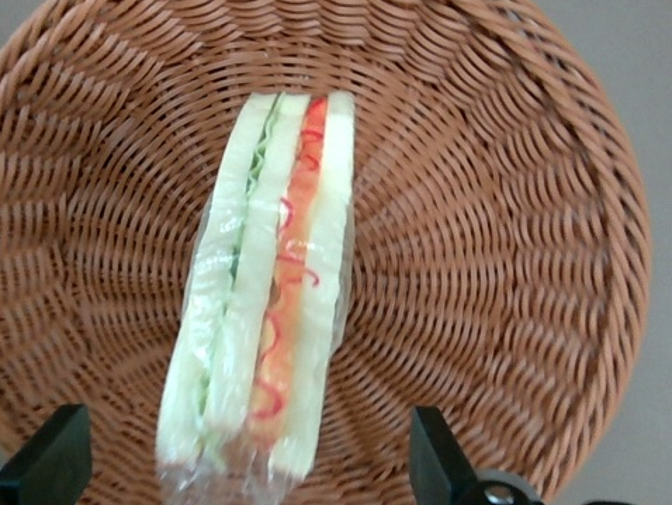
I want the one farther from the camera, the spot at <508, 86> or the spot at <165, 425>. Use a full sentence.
When the spot at <508, 86> and the spot at <165, 425> are compared by camera distance, the farther is the spot at <508, 86>.

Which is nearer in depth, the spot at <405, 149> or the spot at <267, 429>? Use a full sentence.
Of the spot at <267, 429> and the spot at <405, 149>, the one nearer the lens is the spot at <267, 429>.

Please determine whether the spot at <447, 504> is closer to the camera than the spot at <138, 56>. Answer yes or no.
Yes

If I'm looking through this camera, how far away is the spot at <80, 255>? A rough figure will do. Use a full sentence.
The range from the camera to the spot at <80, 255> is 26 cm.

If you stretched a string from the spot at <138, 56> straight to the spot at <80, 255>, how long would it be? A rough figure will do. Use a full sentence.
From the spot at <138, 56> to the spot at <80, 255> it is 10 cm.

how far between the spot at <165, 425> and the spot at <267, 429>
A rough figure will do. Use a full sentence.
From the spot at <165, 425> to the spot at <267, 429> it is 3 cm.

